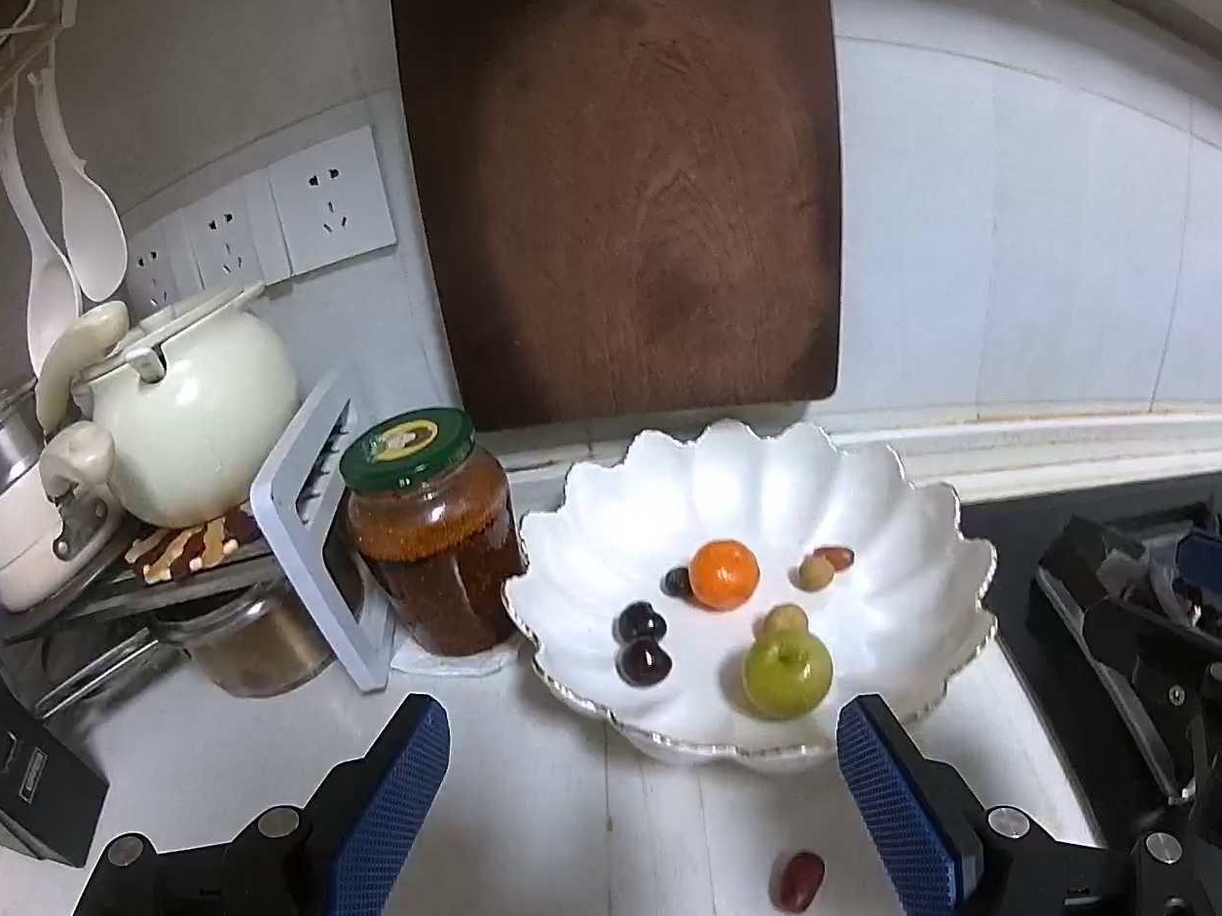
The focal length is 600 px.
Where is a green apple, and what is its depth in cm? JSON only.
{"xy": [787, 670], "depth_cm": 29.2}
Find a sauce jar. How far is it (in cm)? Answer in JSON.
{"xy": [430, 516], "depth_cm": 31.5}
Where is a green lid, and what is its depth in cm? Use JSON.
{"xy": [397, 455], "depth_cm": 31.0}
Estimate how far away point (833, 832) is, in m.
0.27
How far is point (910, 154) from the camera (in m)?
0.33
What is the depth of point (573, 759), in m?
0.32
